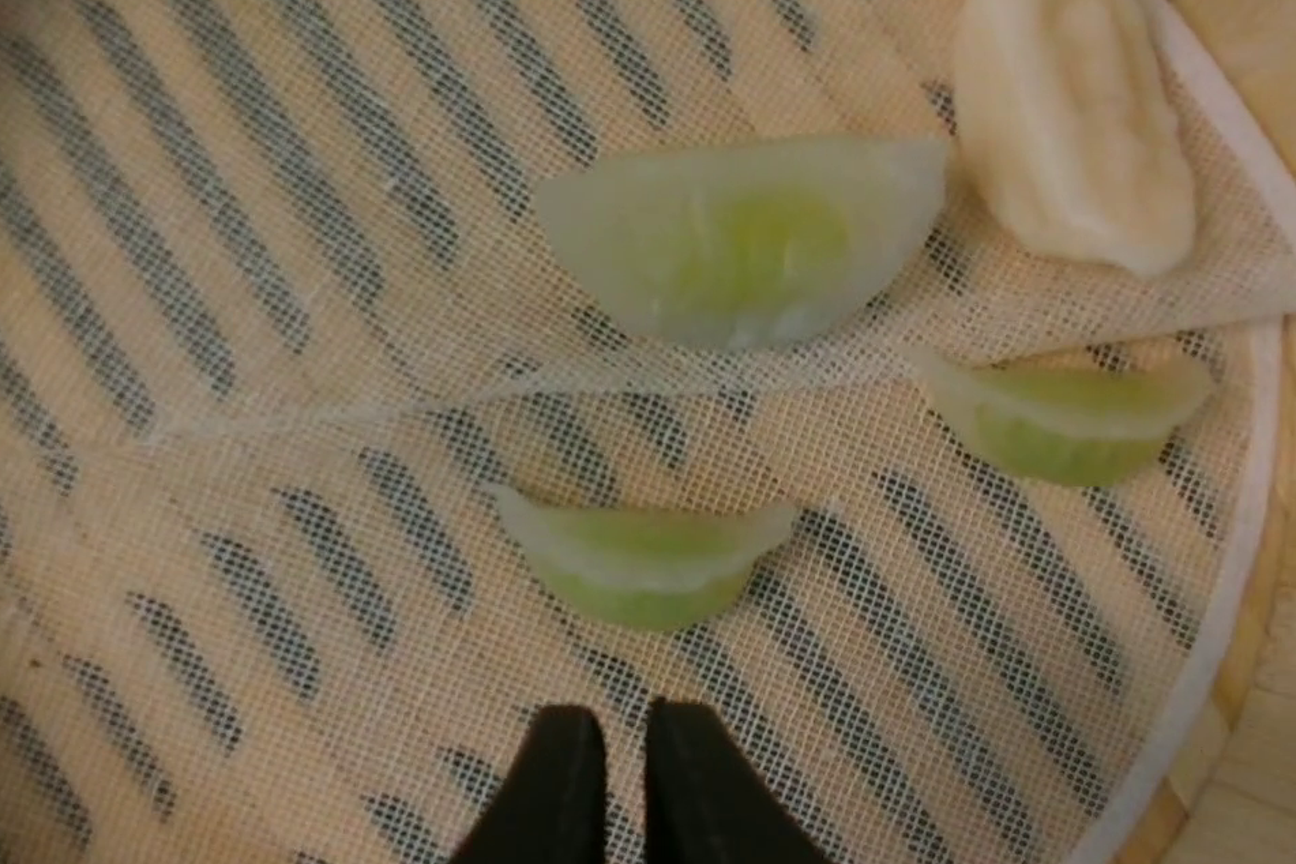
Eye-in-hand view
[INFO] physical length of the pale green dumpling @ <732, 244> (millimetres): 61
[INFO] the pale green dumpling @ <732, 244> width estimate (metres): 0.03
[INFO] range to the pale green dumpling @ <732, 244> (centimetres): 20
